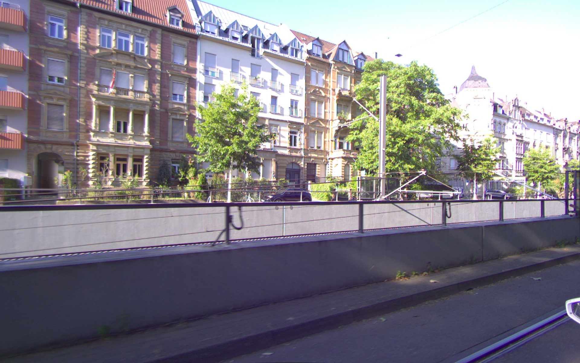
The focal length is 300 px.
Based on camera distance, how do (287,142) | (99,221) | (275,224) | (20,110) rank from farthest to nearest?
1. (287,142)
2. (20,110)
3. (275,224)
4. (99,221)

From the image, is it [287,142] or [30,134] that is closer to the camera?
[30,134]

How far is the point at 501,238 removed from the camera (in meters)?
6.13

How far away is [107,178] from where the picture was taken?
2374 cm

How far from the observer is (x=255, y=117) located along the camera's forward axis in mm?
19278

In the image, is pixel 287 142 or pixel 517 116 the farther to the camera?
pixel 517 116

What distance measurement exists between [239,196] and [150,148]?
9129mm

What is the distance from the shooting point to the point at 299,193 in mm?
13087

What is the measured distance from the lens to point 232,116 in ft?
66.0

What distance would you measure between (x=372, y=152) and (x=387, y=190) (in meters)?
12.2

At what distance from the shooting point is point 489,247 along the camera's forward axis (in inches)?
231

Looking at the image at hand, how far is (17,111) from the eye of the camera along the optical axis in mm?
22364

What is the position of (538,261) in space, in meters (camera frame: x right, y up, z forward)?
(4.75, -1.44, 5.73)

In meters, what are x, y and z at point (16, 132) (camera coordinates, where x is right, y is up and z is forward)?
(-20.66, 3.72, 22.29)

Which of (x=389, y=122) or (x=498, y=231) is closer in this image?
(x=498, y=231)

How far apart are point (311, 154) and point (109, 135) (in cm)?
2084

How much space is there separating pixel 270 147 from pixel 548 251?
26.3 metres

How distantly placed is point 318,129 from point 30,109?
27.1 m

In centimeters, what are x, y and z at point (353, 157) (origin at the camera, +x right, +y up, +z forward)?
(751, 310, 3651)

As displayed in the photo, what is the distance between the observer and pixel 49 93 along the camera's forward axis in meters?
23.1

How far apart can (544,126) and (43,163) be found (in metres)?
93.3

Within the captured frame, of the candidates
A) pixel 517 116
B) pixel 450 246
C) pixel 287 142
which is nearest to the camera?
pixel 450 246

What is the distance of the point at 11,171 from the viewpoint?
72.9ft
